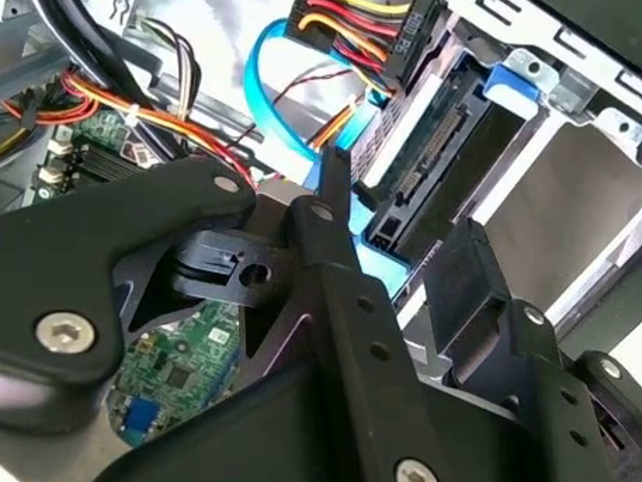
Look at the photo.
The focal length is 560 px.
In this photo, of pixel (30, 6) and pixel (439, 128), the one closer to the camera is pixel (439, 128).
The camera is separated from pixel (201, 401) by forty-four centimetres.
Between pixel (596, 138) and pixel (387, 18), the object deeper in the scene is pixel (596, 138).
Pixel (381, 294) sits nine centimetres from the camera.
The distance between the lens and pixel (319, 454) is seven centimetres.
